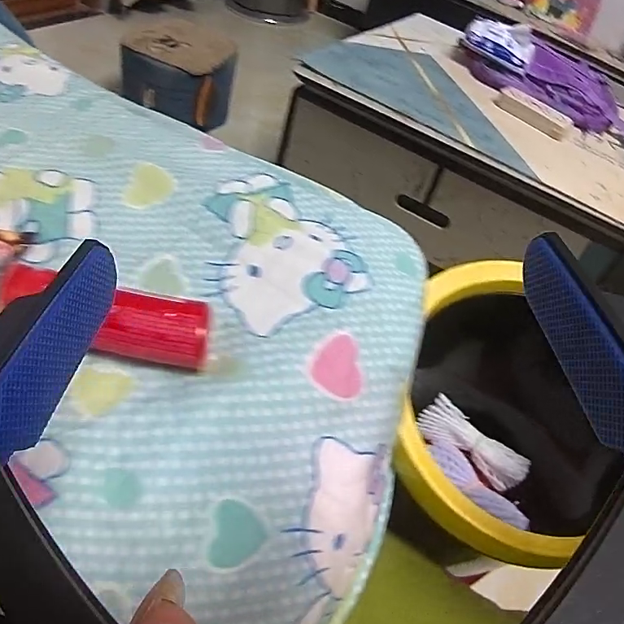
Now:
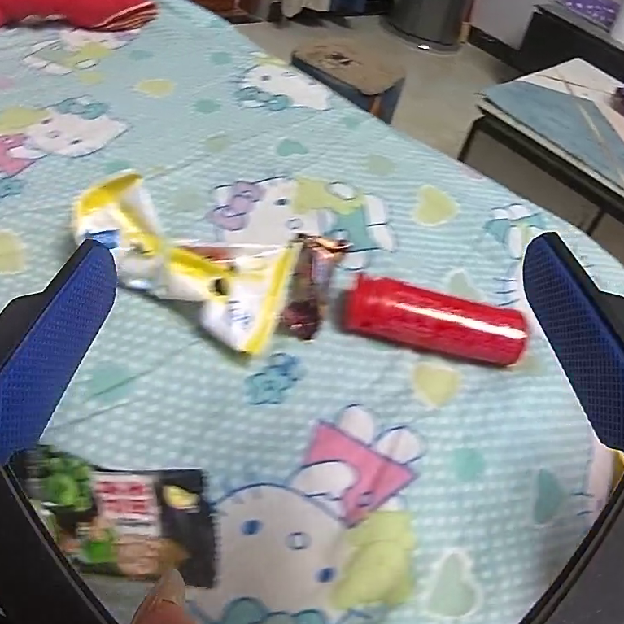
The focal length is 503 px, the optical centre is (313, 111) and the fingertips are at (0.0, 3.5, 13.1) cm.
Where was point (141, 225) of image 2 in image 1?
out of view
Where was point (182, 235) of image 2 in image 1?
out of view
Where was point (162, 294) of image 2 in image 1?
out of view
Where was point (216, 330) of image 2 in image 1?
out of view
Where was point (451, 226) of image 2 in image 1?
[166, 206]
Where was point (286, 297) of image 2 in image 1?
out of view
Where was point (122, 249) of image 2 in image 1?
out of view
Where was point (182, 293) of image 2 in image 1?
out of view
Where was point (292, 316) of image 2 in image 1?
out of view
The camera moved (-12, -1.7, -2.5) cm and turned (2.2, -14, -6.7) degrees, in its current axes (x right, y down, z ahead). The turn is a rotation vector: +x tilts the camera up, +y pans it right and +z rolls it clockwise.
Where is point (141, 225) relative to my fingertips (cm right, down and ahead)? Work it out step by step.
Same point in image 1: out of view, so can't triangulate
Depth: about 22.5 cm
Right of the camera: about -8.2 cm
Down from the camera: about 5.5 cm
From the fingertips = (right, down, depth) - fingertips = (-8.2, 5.5, 22.5) - (0.0, 3.5, 13.1) = (-8.2, 2.0, 9.4) cm
Between the fingers? no
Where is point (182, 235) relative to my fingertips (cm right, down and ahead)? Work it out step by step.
Same point in image 1: out of view, so can't triangulate
Depth: about 27.5 cm
Right of the camera: about -7.5 cm
Down from the camera: about 7.1 cm
From the fingertips = (right, down, depth) - fingertips = (-7.5, 7.1, 27.5) - (0.0, 3.5, 13.1) = (-7.5, 3.6, 14.4) cm
Between the fingers? no
